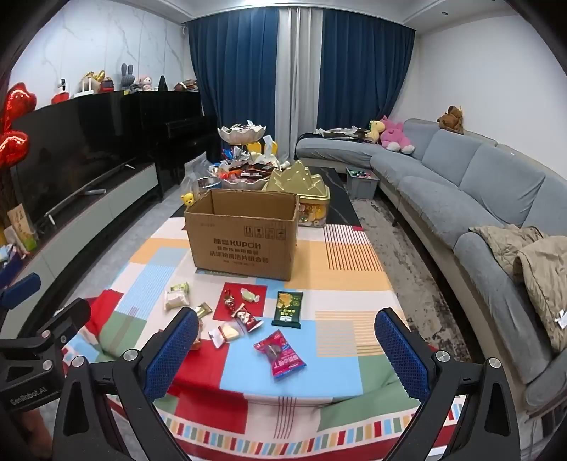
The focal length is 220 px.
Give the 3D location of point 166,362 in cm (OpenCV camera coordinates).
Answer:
(-5.0, 4.9, 7.1)

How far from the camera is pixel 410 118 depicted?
2.328 meters

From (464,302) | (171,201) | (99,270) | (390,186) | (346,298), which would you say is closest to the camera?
(346,298)

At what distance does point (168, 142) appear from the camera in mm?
1703

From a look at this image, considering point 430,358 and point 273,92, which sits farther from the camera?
point 273,92

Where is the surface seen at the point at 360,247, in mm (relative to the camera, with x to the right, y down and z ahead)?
(212, 10, 604)

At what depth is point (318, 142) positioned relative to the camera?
6.672 feet

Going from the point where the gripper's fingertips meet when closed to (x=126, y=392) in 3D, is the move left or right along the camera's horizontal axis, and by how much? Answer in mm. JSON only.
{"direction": "left", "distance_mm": 53}

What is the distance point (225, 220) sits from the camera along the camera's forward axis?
411mm

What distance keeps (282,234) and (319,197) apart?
10.48 inches

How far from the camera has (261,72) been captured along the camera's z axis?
211.1 cm

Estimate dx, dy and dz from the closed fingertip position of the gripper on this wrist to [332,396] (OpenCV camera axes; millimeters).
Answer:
(70, 198, 144)

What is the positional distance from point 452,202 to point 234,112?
2.641 m

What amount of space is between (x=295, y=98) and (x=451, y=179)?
2039 millimetres

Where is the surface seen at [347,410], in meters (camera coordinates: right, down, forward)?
(0.090, 0.244, 0.245)

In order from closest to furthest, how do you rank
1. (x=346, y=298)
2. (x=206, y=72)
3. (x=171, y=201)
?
(x=346, y=298)
(x=171, y=201)
(x=206, y=72)

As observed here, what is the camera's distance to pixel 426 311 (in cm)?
86.1

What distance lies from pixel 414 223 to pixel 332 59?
93.44 inches

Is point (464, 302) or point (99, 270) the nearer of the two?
point (464, 302)

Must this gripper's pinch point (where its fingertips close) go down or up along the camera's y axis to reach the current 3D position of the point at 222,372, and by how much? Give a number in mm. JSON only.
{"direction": "down", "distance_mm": 172}

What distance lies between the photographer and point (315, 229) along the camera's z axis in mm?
676

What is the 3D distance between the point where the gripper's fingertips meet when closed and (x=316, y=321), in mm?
296

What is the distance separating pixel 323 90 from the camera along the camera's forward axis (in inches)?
89.74

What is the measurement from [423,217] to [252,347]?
1.084 meters

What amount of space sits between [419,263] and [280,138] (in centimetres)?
227.3

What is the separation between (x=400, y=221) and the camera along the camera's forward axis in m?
1.541

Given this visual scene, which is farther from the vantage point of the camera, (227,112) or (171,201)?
(227,112)
